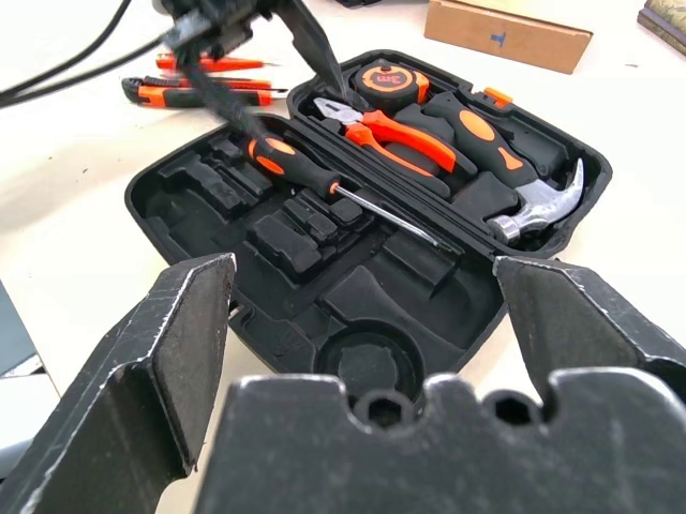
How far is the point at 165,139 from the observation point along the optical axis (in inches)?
14.29

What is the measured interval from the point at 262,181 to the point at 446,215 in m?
0.133

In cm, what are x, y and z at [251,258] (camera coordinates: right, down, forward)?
(-5.9, 0.2, 28.0)

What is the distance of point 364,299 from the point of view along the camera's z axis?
24.7 cm

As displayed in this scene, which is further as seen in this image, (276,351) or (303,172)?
(303,172)

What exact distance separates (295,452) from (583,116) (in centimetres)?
46.3

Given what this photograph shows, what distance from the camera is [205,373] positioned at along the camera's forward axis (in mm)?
78

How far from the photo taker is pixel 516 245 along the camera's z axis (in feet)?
0.930

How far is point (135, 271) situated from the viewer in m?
0.279

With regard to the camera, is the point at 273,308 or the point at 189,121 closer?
the point at 273,308

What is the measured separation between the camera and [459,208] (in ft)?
0.946

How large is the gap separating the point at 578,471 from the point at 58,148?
421 mm

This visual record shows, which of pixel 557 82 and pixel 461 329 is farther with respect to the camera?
pixel 557 82

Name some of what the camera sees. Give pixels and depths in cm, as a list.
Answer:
- orange-and-black screwdriver (295, 163): 30.7 cm

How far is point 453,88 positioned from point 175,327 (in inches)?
14.59

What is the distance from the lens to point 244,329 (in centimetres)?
23.2

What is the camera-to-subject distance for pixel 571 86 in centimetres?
44.2

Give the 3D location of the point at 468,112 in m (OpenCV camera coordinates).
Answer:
(0.104, -0.116, 0.346)
